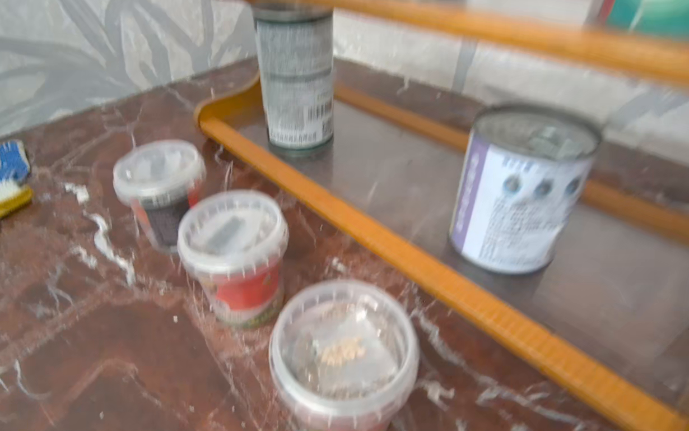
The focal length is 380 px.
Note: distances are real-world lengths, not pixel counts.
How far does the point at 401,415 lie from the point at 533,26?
201mm

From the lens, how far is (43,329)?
0.25 m

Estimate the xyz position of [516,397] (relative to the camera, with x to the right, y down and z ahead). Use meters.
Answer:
(0.099, 0.099, 0.220)

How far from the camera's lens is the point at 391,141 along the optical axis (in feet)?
1.46

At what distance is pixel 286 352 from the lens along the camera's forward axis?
17.1 centimetres

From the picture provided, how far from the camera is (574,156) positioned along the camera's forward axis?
0.732 feet

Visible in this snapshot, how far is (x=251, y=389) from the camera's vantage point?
22.1 centimetres

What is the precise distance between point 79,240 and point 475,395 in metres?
0.34

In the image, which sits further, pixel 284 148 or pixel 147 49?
pixel 147 49

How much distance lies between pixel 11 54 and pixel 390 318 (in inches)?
25.58

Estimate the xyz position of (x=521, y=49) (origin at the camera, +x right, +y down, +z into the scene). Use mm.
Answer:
(87, -76, 201)

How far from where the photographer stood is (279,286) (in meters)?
0.26

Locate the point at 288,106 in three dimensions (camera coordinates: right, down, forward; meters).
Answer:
(-0.056, -0.096, 0.369)

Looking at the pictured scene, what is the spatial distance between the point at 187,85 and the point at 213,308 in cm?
45.9

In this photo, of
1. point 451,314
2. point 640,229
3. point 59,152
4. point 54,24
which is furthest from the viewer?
point 54,24

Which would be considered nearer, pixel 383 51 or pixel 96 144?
pixel 96 144

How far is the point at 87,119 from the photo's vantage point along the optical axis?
1.711ft

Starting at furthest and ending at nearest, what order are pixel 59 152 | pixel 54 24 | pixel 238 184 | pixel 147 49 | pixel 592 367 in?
pixel 147 49
pixel 54 24
pixel 59 152
pixel 238 184
pixel 592 367

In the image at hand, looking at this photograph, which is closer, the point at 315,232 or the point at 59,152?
the point at 315,232

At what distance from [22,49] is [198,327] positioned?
535 millimetres

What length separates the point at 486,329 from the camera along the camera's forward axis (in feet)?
0.76

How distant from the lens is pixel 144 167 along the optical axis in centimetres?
30.1

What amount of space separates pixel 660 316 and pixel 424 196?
0.19m
